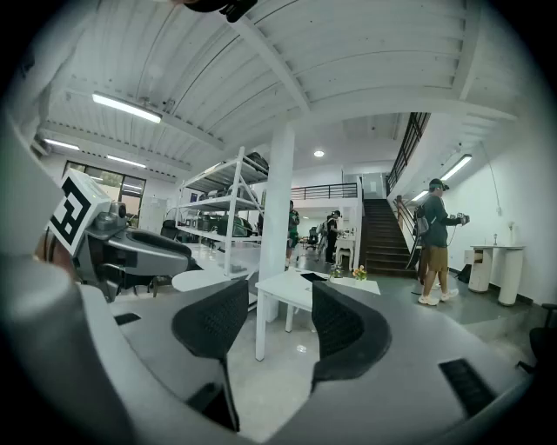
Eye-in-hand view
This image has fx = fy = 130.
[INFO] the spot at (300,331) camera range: 123 centimetres.
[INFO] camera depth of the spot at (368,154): 516 centimetres.
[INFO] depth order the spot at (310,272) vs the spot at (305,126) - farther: The spot at (305,126).
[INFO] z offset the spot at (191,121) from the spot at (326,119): 34 centimetres.
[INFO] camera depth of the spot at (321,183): 693 centimetres.
